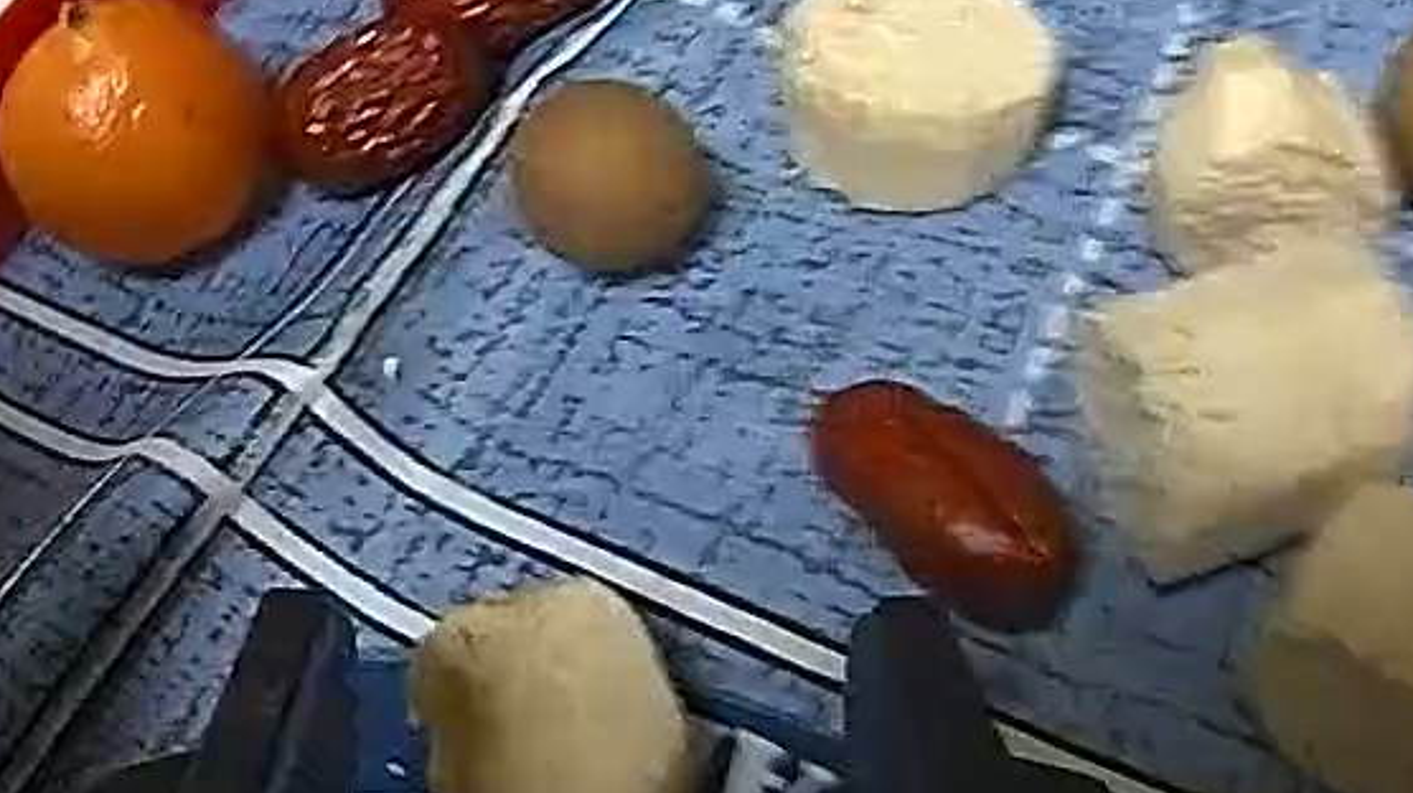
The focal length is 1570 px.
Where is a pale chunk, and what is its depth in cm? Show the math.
Position in the image: (555, 728)
Edges: (425, 759), (684, 705)
Apparent span = √((684 − 425)² + (759 − 705)²) = 265 px
Actual span ≈ 2.3 cm
Depth = focal length × actual span / apparent span = 1570 × 2.3 / 265 = 13.6 cm
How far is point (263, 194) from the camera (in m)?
0.203
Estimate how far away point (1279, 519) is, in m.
0.129
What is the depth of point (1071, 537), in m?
0.138
